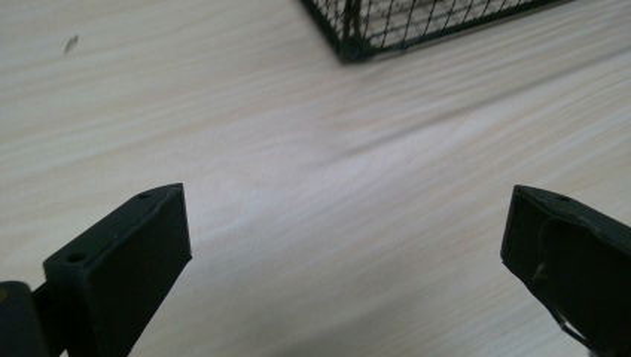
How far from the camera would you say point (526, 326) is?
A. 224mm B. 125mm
B. 125mm
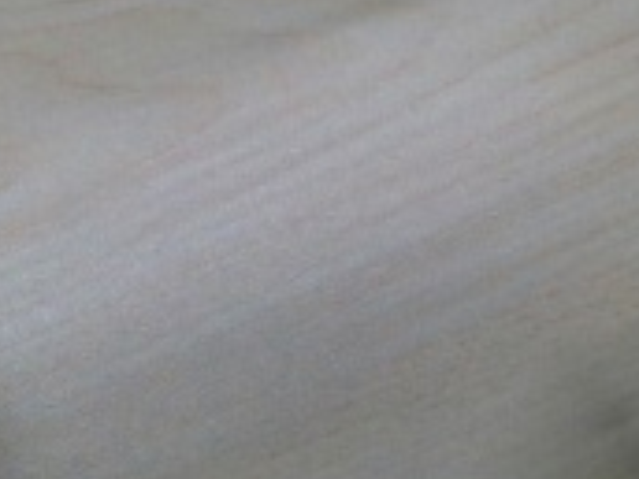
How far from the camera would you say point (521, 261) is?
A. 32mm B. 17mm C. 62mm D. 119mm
D. 119mm
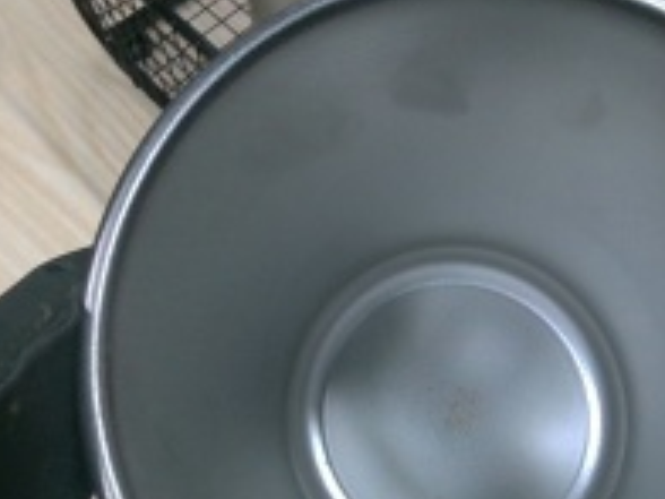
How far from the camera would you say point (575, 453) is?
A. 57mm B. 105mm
B. 105mm
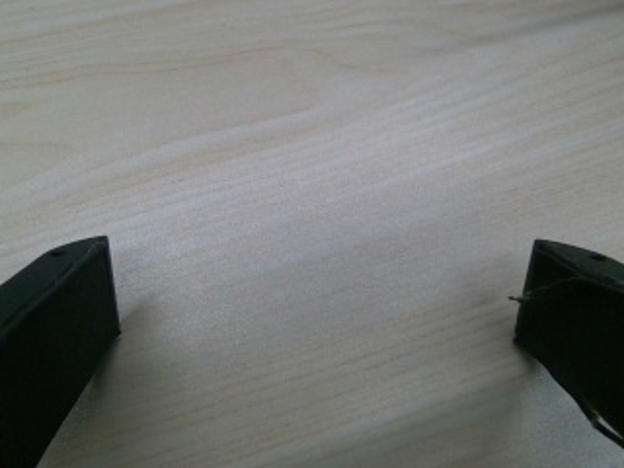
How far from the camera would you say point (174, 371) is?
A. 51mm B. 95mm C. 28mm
B. 95mm
